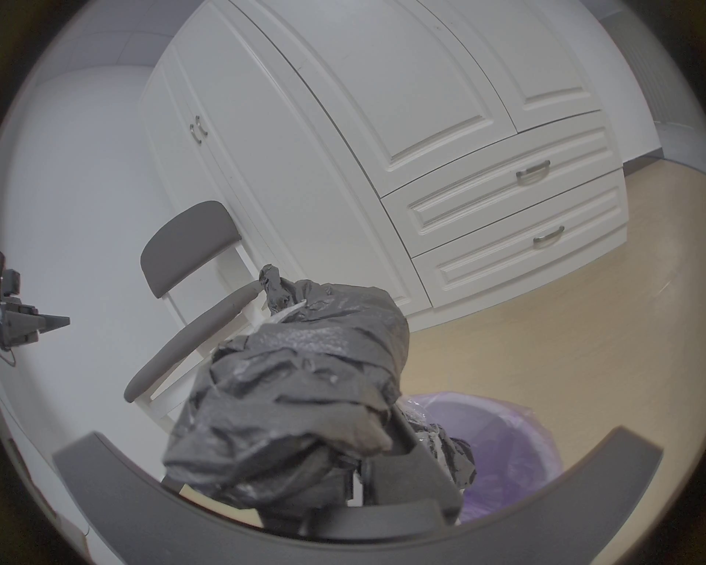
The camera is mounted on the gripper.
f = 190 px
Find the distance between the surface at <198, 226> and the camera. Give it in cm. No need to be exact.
52 cm
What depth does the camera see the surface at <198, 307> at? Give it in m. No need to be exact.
0.84 m
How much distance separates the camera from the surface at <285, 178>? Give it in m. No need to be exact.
0.50 m
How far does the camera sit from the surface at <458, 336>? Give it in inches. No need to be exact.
21 in
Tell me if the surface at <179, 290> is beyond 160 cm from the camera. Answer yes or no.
No
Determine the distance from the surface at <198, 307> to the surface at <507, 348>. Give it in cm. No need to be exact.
129 cm
